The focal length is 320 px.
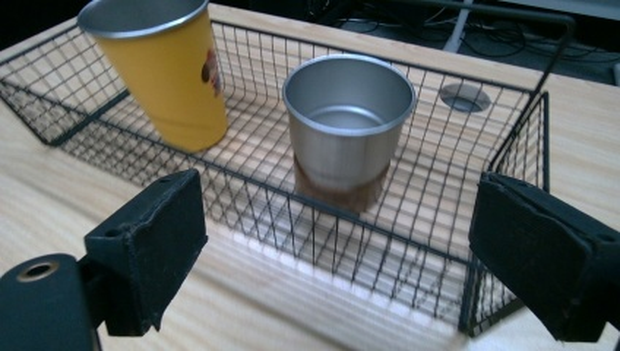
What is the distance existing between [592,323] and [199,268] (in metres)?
0.200

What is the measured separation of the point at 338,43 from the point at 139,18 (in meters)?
0.233

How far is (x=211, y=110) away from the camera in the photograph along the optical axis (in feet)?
0.839

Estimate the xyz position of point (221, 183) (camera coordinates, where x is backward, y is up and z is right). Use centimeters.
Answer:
(-25.7, -0.7, -7.1)

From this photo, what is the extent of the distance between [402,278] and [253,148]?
161 mm

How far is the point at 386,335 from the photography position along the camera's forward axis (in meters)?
0.182

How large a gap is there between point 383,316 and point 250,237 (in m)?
0.101

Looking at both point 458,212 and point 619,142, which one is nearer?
point 458,212

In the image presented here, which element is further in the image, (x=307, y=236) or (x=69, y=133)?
(x=69, y=133)

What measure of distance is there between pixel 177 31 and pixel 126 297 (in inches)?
7.16

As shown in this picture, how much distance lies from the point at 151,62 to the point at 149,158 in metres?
0.102

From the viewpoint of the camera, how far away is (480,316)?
182 mm

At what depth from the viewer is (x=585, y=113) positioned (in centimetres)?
30.4

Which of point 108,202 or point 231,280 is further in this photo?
point 108,202

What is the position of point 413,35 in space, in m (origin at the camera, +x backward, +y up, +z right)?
(-1.664, 0.733, 0.545)

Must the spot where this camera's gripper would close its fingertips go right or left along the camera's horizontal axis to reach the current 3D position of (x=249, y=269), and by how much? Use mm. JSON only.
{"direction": "left", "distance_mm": 48}

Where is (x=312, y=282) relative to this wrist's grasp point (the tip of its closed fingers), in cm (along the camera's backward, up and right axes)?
(-9.0, -6.2, -0.7)

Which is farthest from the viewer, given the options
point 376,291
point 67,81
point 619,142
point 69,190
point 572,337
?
point 67,81

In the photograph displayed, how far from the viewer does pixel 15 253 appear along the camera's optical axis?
222mm

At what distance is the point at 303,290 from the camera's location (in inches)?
7.87

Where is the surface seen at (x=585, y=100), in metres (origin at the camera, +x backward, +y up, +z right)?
(-0.317, 0.075, 0.278)

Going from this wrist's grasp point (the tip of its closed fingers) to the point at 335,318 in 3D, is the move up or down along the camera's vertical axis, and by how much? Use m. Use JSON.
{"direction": "down", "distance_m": 0.078}

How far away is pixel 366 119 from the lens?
0.763 ft

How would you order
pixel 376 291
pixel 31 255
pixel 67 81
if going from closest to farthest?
pixel 376 291
pixel 31 255
pixel 67 81

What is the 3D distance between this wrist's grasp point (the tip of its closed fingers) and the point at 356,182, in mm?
93

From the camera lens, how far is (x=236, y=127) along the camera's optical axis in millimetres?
300

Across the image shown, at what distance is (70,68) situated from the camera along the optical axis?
1.251 feet
